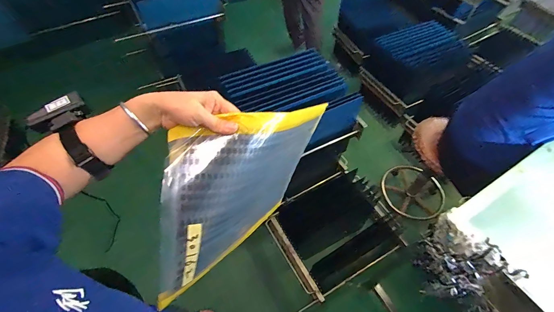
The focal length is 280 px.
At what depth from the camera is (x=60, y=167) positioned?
0.358 metres

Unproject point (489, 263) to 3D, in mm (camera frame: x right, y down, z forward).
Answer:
(454, 229, 603)

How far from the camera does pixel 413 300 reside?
3.698ft

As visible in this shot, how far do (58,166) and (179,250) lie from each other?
0.190 metres

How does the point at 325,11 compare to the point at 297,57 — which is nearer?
the point at 297,57

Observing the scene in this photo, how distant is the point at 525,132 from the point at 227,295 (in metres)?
1.233

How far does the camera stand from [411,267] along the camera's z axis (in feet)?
3.753

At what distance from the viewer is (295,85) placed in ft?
3.605

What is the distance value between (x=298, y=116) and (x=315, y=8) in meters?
2.084

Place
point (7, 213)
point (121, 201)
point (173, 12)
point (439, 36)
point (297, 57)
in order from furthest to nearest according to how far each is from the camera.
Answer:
point (439, 36) > point (173, 12) > point (297, 57) > point (121, 201) > point (7, 213)

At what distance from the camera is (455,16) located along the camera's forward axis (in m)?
2.068

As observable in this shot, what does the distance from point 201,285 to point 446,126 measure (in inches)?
48.63

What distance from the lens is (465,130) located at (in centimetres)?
105.2

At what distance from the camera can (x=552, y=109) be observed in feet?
2.546

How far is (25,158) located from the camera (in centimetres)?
34.6

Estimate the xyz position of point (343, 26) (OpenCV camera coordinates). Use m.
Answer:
(0.565, -1.104, 2.405)

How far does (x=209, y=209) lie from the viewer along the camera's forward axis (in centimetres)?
40.8

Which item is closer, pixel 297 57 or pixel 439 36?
pixel 297 57

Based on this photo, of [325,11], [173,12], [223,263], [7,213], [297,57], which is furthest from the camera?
[325,11]

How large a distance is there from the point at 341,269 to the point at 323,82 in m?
0.723

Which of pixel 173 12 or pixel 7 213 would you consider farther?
pixel 173 12

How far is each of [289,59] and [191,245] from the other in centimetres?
91.4

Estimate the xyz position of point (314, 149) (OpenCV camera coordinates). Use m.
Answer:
(0.145, -0.026, 1.095)
